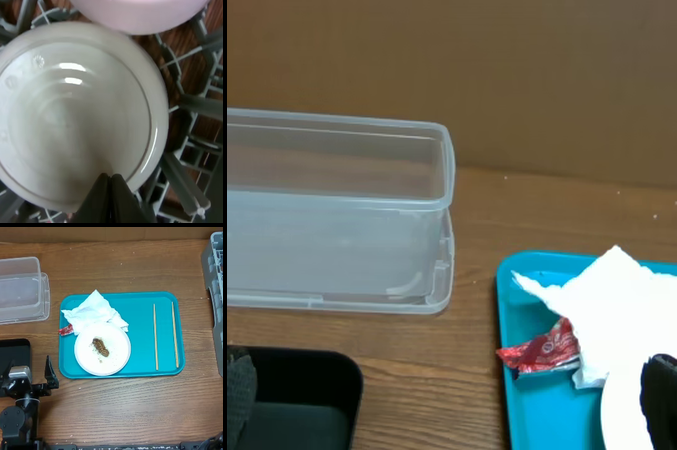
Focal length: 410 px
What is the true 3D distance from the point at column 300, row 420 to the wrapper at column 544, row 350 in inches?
approximately 6.5 inches
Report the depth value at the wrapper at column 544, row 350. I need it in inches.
approximately 11.3 inches
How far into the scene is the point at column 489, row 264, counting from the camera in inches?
approximately 16.1 inches
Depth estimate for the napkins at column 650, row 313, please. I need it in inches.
approximately 13.0 inches
